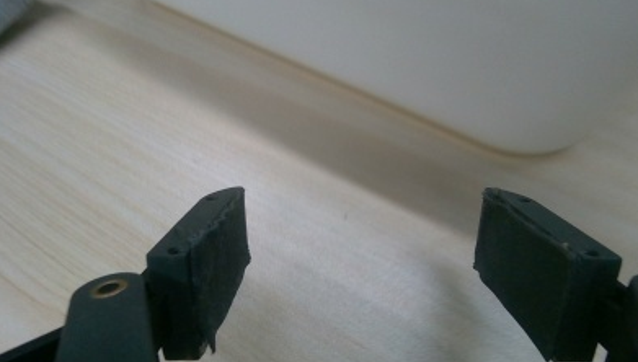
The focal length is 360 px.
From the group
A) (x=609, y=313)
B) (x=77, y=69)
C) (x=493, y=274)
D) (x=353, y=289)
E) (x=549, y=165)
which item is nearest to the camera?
(x=609, y=313)

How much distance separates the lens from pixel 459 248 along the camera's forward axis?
12.5 centimetres

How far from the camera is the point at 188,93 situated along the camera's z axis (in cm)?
17.2

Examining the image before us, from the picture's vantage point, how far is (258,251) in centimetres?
12.9

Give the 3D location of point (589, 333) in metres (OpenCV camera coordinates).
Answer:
(0.052, 0.029, 0.066)

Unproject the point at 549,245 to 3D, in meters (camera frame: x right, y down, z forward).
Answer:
(0.046, 0.013, 0.069)

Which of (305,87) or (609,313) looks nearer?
(609,313)

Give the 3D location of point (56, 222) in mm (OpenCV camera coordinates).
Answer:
(-102, 16, 139)

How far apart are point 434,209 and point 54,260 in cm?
14.2

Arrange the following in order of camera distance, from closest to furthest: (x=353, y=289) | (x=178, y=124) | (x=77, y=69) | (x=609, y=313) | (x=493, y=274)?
(x=609, y=313)
(x=493, y=274)
(x=353, y=289)
(x=178, y=124)
(x=77, y=69)

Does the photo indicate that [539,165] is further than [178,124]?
No

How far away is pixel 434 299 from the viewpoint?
11.6 cm

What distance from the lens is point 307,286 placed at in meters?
0.121

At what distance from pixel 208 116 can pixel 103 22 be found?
0.344ft

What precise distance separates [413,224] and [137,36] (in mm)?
178

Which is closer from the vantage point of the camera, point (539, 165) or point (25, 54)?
point (539, 165)

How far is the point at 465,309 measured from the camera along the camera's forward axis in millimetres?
114

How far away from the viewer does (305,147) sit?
5.98 inches

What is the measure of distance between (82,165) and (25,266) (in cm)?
4.4

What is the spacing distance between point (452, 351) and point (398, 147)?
0.260 feet

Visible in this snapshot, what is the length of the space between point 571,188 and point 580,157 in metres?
0.017

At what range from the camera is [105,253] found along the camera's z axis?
131mm

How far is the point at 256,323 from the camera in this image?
0.379 feet
